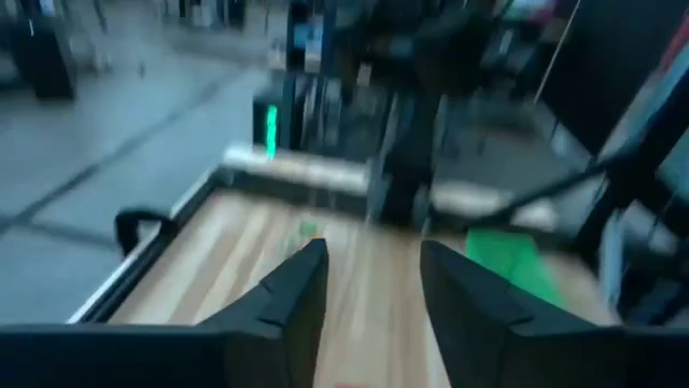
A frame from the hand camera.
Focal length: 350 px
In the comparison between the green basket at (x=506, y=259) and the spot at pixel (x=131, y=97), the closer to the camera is the green basket at (x=506, y=259).
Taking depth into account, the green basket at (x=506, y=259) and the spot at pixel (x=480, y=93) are 0.4 m apart.
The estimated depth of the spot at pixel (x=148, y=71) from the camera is 3.6 m.
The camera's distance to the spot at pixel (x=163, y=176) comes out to 2.2 m.
